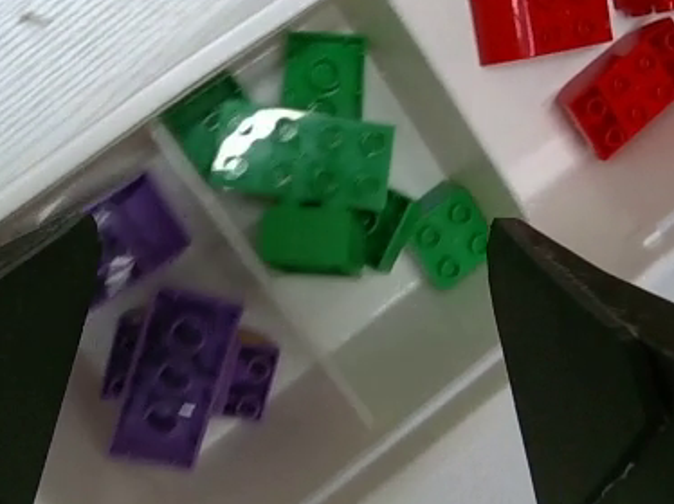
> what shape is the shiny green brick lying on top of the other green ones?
a rectangular block with round studs
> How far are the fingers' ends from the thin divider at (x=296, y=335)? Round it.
16 cm
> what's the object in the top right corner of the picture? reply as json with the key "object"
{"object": "red toy bricks"}
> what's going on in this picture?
a gripper's two dark fingers are over a white divided tray with green and purple toy bricks in separate sections, with some red bricks off to the side.
